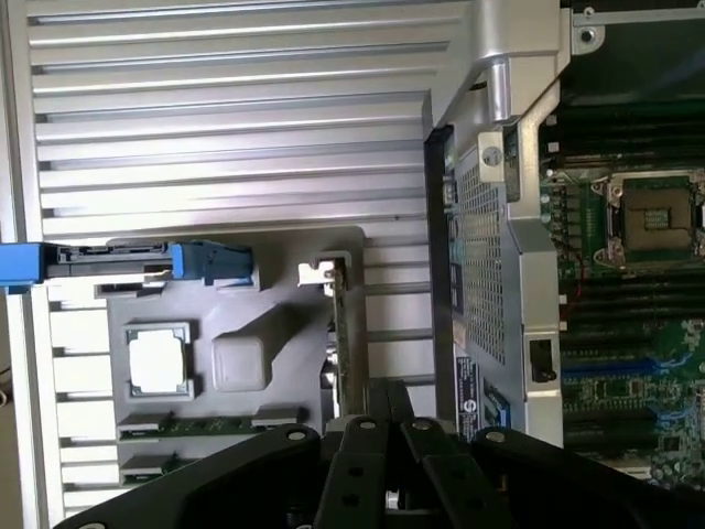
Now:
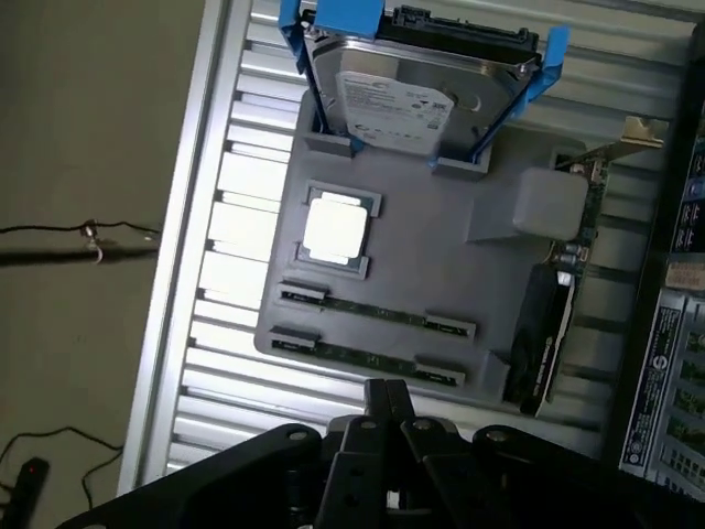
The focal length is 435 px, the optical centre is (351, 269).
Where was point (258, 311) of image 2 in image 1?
[116, 445]
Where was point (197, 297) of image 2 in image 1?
[61, 445]
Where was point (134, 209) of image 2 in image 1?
hidden
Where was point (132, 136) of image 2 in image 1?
hidden
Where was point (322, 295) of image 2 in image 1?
[158, 425]
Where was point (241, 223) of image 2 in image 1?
[82, 371]
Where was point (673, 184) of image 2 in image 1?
[438, 248]
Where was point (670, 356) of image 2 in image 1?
[477, 399]
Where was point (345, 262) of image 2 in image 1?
[174, 389]
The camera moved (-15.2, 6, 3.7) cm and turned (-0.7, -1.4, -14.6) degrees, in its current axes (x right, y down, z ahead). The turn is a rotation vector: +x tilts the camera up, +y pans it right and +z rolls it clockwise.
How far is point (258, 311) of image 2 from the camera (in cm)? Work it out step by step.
In image 1: (116, 445)
Lens distortion: small
With the camera's turn undone = (116, 445) rotated by (0.7, 1.4, 14.6) degrees = (95, 374)
Disparity in x = 95 - 258 = -163 px
Pixels from centre = 95 - 351 = -256 px
Depth = (focal length * move right - pixels from centre * move ahead) / disparity = (435 * (-15.2) - (-256) * 3.7) / (-163) = (-6612 - (-947.2)) / (-163) = -5664.8 / (-163) = 34.8 cm
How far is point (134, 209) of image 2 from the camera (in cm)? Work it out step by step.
In image 1: hidden, so can't triangulate
Estimated depth ≈ 122.2 cm
